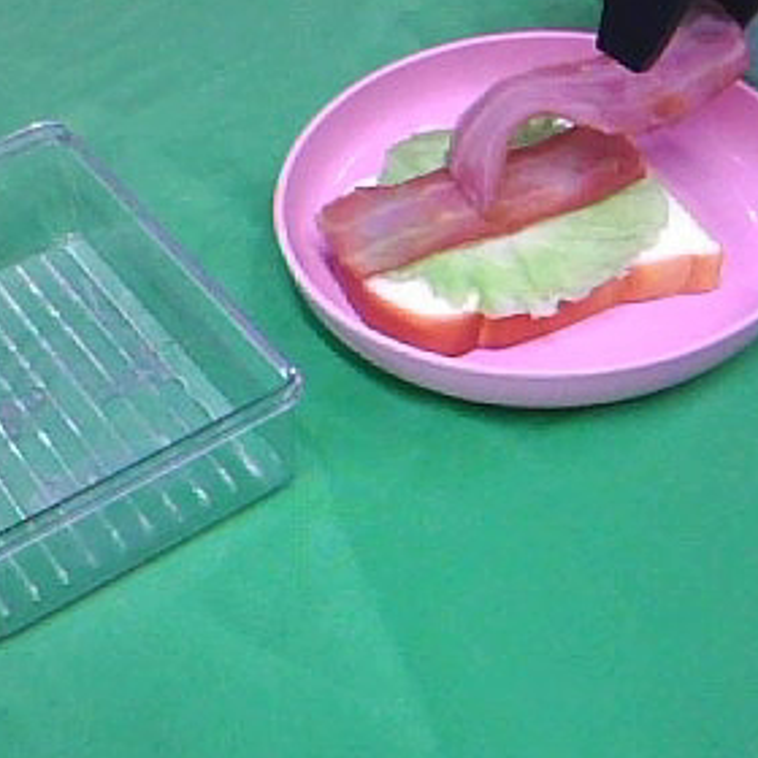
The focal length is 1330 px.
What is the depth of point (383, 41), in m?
0.651
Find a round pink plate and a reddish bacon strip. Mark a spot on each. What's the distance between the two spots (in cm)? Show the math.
Round pink plate: at (737, 161), depth ≈ 54.7 cm
Reddish bacon strip: at (383, 228), depth ≈ 51.2 cm
Gap in the image plane ≈ 14.9 cm
Depth gap = 54.7 - 51.2 = 3.5 cm
Total distance = √(gap in the image plane² + depth gap²) = √(14.9² + 3.5²) = 15.3 cm
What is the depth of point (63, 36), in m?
0.676
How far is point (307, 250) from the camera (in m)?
0.523
